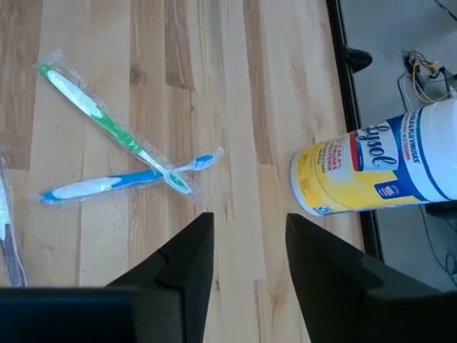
- What is the depth value of the thin toothbrush at <90, 187>?
- About 290 mm
- Would you need to slide right to line up with the thin toothbrush at <90, 187>?
- Nope
- Looking at the image, is the green toothbrush at <67, 87> situated on the gripper's left or right?
- Left
- Along the hand's up/down axis, how far is the green toothbrush at <67, 87> from the gripper's pointing line?
- 29 mm up
